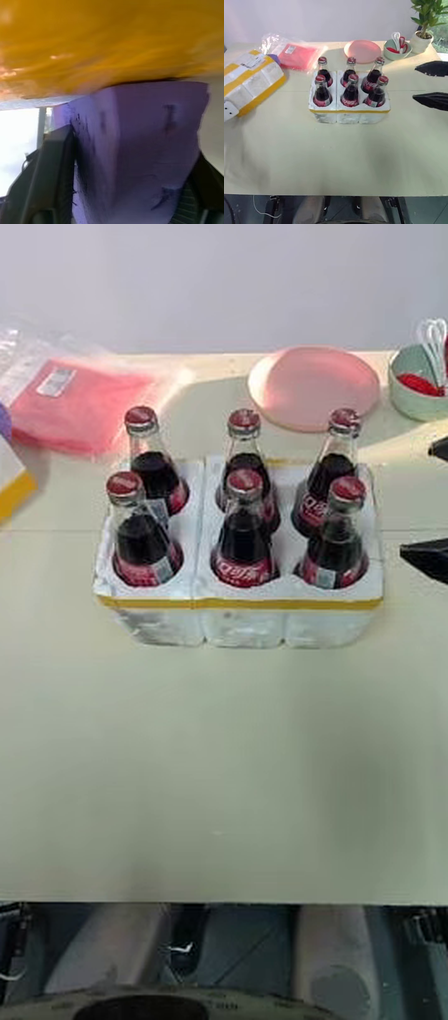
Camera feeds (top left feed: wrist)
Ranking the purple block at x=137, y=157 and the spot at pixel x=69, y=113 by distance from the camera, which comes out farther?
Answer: The spot at pixel x=69, y=113
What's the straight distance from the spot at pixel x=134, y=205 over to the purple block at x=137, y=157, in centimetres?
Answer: Approximately 1.7 cm
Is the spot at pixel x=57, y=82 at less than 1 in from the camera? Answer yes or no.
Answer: No
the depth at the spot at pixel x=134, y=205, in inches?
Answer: Approximately 2.8 in
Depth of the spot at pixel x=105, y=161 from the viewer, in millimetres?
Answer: Approximately 65 mm
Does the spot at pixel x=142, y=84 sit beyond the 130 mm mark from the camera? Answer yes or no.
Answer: No
